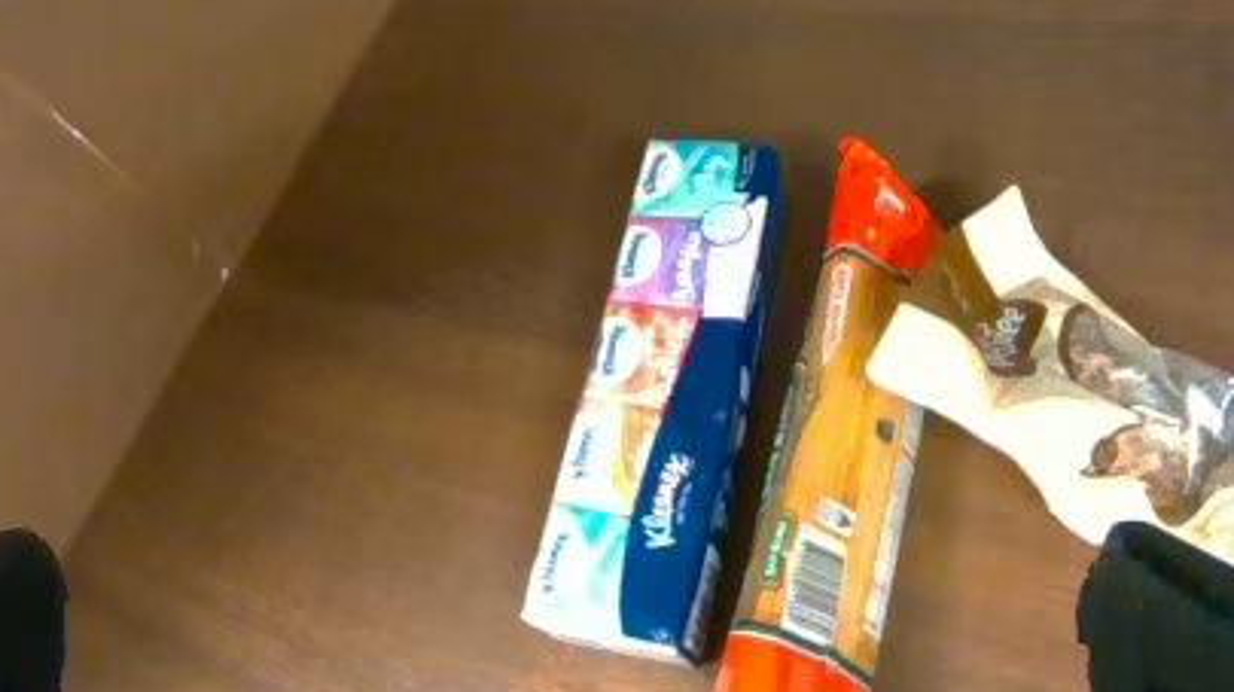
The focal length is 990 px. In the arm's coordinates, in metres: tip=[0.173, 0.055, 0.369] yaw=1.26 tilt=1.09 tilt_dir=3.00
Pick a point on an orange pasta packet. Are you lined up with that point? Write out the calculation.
Orange pasta packet: at (799, 659)
Going straight down, the gripper lands: below the picture
Offset right in the picture ≈ -0.024 m
Offset up in the picture ≈ 0.058 m
Picture right, in the arm's axes = (cos(yaw), sin(yaw)) = (cos(1.26), sin(1.26)) = (0.306, 0.952)
Picture up, in the arm's axes = (-sin(yaw), cos(yaw)) = (-0.952, 0.306)
Move = offset right × picture right + offset up × picture up = -0.024 × (0.306, 0.952) + 0.058 × (-0.952, 0.306) = (-0.063, -0.005) m
Target = tip + move = (0.173, 0.055) + (-0.063, -0.005) = (0.110, 0.050) m
Distance to move = √((-0.063)² + (-0.005)²) = 0.063 m
Lined up (within 0.02 m)? 0.063 ≥ 0.02, so no
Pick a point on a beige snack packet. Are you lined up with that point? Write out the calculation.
Beige snack packet: at (1144, 434)
Going straight down, the gripper lands: below the picture
Offset right in the picture ≈ 0.125 m
Offset up in the picture ≈ 0.140 m
Picture right, in the arm's axes = (cos(yaw), sin(yaw)) = (cos(1.26), sin(1.26)) = (0.306, 0.952)
Picture up, in the arm's axes = (-sin(yaw), cos(yaw)) = (-0.952, 0.306)
Move = offset right × picture right + offset up × picture up = 0.125 × (0.306, 0.952) + 0.140 × (-0.952, 0.306) = (-0.095, 0.162) m
Target = tip + move = (0.173, 0.055) + (-0.095, 0.162) = (0.078, 0.217) m
Distance to move = √((-0.095)² + 0.162²) = 0.188 m
Lined up (within 0.02 m)? 0.188 ≥ 0.02, so no
